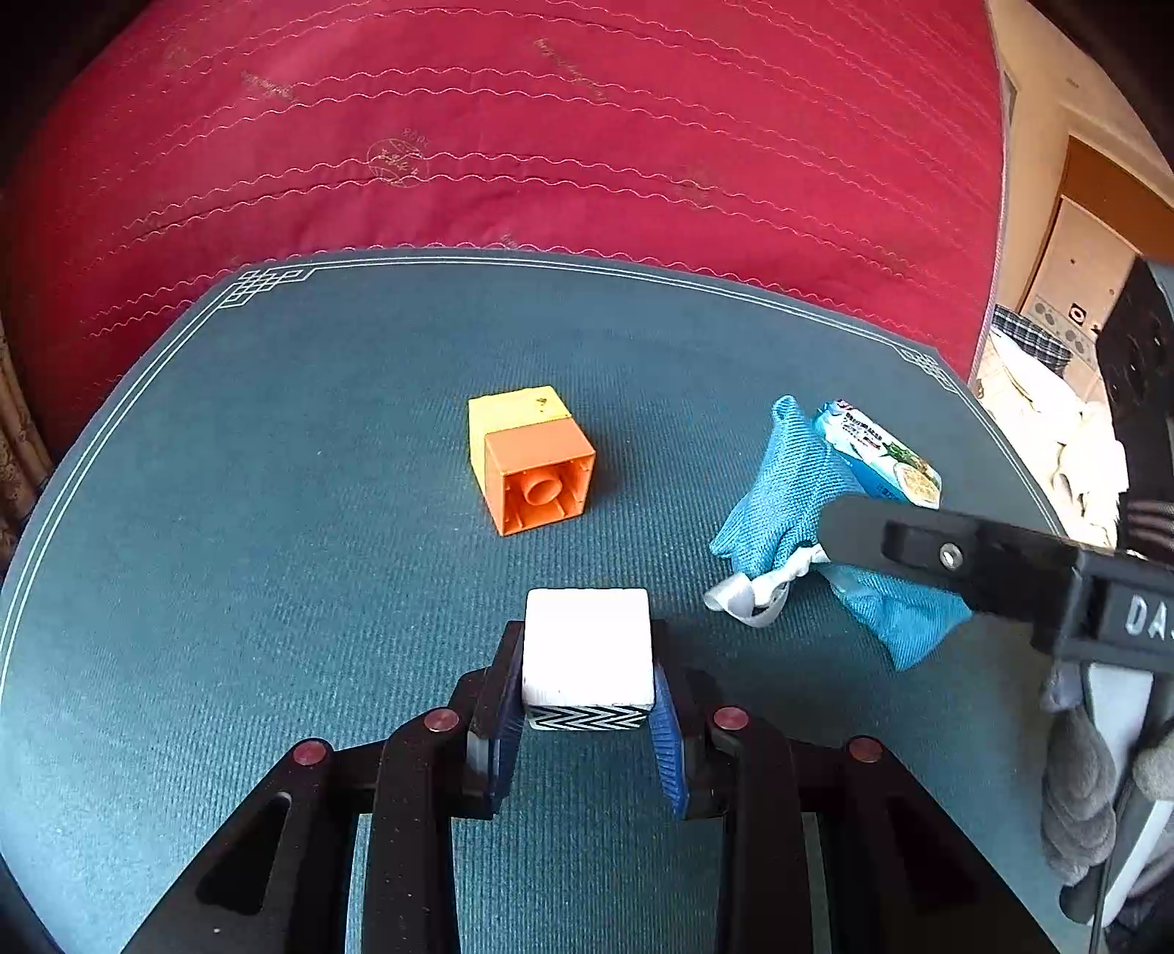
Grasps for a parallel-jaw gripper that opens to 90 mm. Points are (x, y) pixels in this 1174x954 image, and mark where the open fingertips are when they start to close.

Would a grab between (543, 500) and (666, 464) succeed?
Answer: No

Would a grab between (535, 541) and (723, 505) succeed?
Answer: No

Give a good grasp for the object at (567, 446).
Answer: [[418, 478], [611, 453]]

